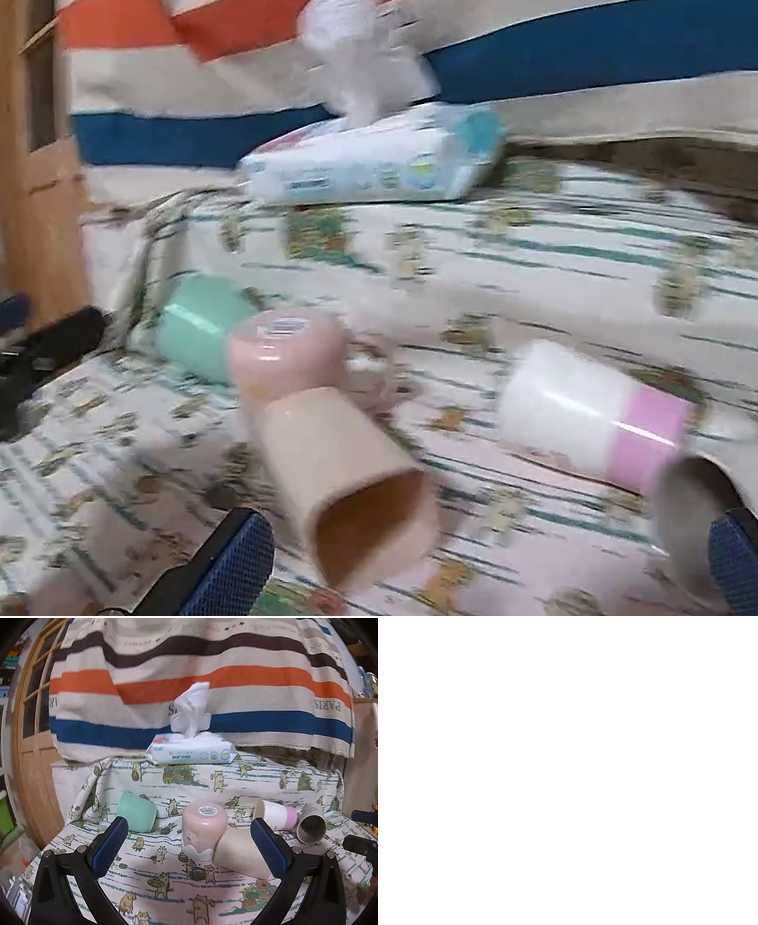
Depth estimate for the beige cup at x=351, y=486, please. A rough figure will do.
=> 22 centimetres
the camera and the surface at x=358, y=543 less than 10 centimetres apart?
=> no
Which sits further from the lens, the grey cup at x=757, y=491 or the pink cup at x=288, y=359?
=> the pink cup
